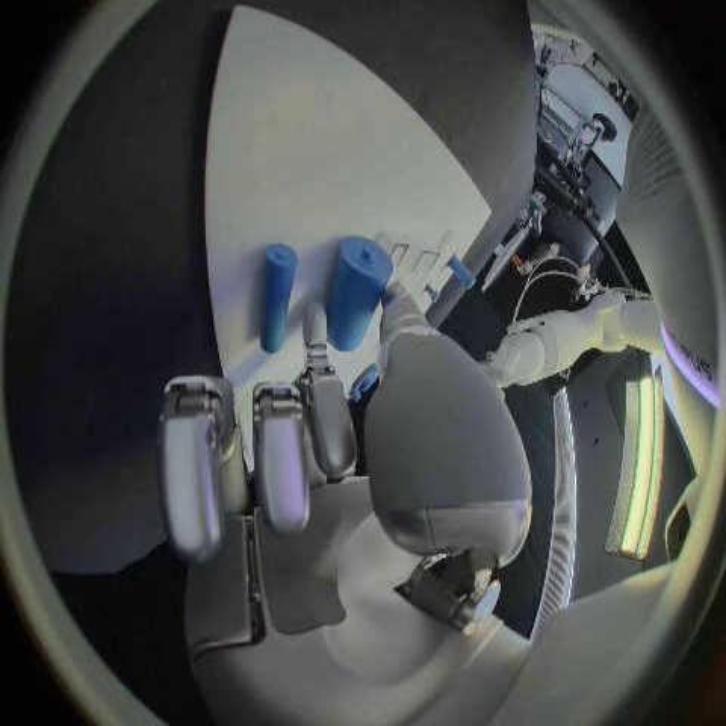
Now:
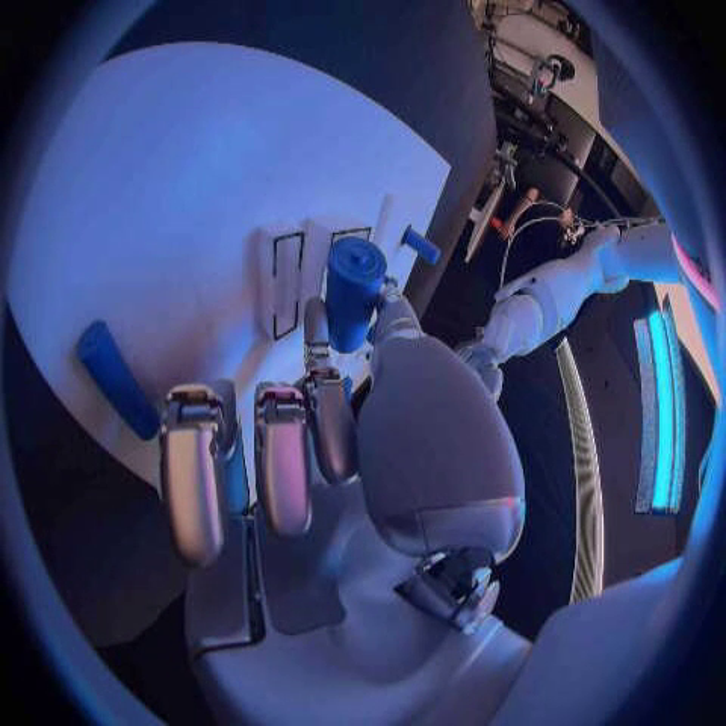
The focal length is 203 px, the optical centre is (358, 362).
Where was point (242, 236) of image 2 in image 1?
[371, 230]
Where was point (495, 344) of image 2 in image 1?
[501, 368]
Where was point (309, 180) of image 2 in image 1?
[413, 207]
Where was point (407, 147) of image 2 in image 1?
[468, 195]
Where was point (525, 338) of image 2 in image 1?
[528, 370]
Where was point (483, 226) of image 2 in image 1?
[504, 260]
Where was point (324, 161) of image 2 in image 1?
[424, 197]
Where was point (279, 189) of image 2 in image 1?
[398, 208]
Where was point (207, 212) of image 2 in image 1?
[363, 205]
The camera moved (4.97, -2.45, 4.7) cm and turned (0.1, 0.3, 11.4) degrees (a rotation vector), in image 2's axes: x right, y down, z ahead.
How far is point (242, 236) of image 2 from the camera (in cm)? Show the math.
Same point in image 1: (371, 230)
Lens distortion: too large to triangulate
Depth: about 8.1 cm
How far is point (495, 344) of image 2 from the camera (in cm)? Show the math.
Same point in image 1: (501, 368)
Lens distortion: too large to triangulate
Depth: about 31.9 cm
